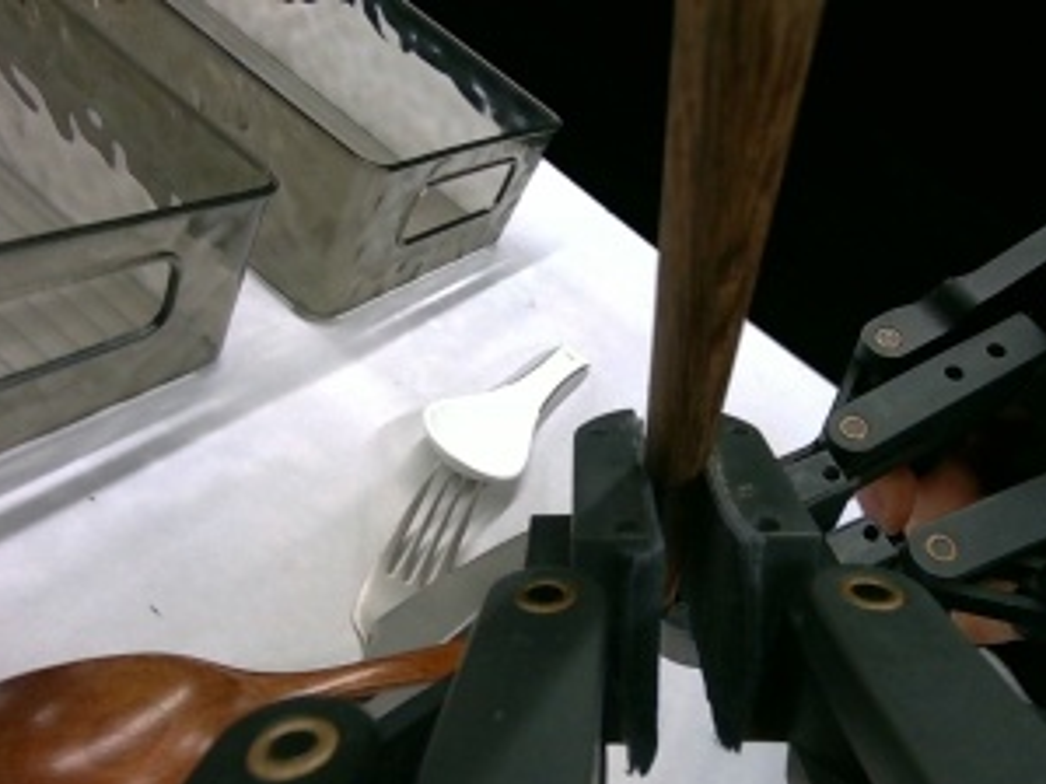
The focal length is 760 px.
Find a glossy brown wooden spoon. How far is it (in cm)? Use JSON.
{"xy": [54, 757], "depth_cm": 15.7}
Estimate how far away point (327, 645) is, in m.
0.222
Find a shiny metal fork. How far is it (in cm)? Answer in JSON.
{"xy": [421, 551], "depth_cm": 25.8}
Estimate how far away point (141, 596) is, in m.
0.205
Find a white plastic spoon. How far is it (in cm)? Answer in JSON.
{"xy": [481, 425], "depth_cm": 29.6}
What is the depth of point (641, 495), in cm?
8.8
